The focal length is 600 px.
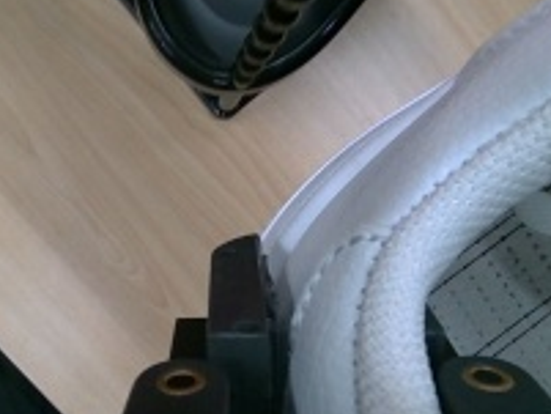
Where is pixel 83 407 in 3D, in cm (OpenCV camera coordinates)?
(-15.4, 16.0, 46.0)

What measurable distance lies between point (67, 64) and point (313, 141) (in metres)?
0.203

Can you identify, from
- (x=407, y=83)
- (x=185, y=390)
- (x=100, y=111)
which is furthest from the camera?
(x=407, y=83)

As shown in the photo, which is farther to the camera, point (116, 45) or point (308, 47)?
point (116, 45)

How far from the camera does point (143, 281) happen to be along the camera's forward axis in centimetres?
46.9

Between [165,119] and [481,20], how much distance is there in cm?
27.5

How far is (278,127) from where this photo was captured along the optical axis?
48.8 cm

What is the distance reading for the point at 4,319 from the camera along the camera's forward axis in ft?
1.470

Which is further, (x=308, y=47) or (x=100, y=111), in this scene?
(x=100, y=111)

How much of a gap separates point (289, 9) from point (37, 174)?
0.291 meters

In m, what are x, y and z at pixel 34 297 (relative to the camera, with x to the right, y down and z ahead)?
(-0.189, 0.071, 0.453)

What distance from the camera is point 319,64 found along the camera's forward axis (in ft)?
1.621

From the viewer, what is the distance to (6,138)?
450mm

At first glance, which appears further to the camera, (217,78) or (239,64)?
(217,78)

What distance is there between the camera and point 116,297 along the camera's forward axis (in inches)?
18.30

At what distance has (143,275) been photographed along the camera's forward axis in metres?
0.469

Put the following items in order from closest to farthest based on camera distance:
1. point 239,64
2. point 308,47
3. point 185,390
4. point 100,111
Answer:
point 185,390
point 239,64
point 308,47
point 100,111

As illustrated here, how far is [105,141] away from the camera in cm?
46.3

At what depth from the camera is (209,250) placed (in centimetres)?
47.8

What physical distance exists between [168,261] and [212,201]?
0.060 m

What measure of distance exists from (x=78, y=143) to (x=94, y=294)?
119 mm

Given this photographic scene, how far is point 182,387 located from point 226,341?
11mm

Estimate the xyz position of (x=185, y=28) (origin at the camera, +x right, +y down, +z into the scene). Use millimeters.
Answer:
(-57, -110, 374)
